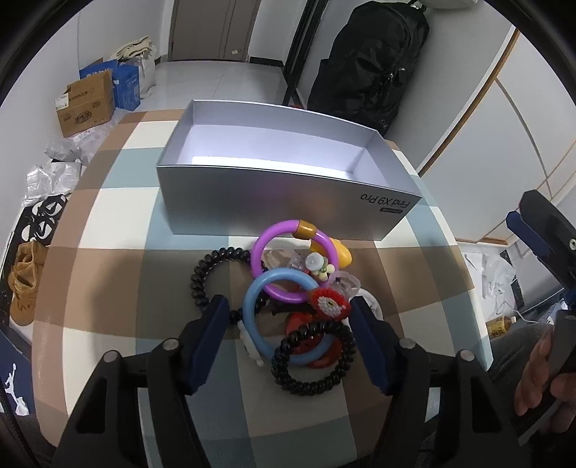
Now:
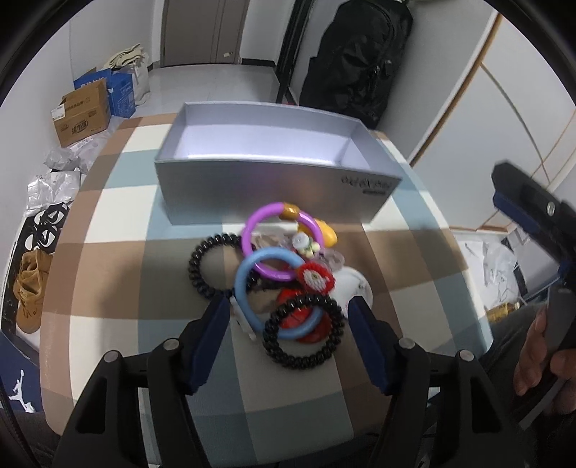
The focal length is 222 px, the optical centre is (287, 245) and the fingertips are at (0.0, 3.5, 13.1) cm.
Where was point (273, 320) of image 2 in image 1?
[284, 347]
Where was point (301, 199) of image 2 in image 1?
[312, 213]
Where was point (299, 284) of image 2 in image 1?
[310, 307]
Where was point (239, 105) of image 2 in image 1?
[250, 105]
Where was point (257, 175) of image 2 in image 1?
[266, 185]
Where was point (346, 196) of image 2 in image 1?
[362, 212]
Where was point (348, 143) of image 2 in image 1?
[362, 153]
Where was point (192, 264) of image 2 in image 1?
[195, 280]
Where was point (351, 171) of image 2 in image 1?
[370, 187]
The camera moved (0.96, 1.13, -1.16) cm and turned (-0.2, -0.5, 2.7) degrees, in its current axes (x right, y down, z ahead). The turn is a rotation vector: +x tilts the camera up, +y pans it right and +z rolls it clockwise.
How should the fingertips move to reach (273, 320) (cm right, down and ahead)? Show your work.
Match in image 1: (284, 347)
Lens distortion: too large to triangulate
Depth ≈ 11.9 cm
Right of the camera ≈ -0.8 cm
Down from the camera ≈ 4.2 cm
Offset = (right, down, depth) - fingertips = (-0.8, 4.2, 11.9) - (0.0, 3.5, 13.1) = (-0.8, 0.7, -1.2) cm
Would closing now pinch that exact spot? yes
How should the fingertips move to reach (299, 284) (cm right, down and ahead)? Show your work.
Match in image 1: (310, 307)
Lens distortion: small
With the camera's turn undone = (310, 307) rotated by (0.2, 0.5, -2.7) degrees = (315, 305)
Disparity in y = 305 - 284 = 21 px
Pixels from centre = 305 - 245 = 60 px
Depth = (focal length · move down - pixels from centre · move ahead) / disparity = (222 · 1.13 - 60 · (-1.16)) / 21 = (250.86 - (-69.6)) / 21 = 320.46 / 21 = 15.3 cm
Right of the camera = (x - centre x) · depth / focal length = (299 - 287) · 15.3 / 222 = 0.8 cm
Down from the camera = (y - centre y) · depth / focal length = (284 - 245) · 15.3 / 222 = 2.7 cm
Offset = (right, down, depth) - fingertips = (0.8, 2.7, 15.3) - (0.0, 3.5, 13.1) = (0.8, -0.8, 2.2) cm
Would closing now pinch that exact spot? no
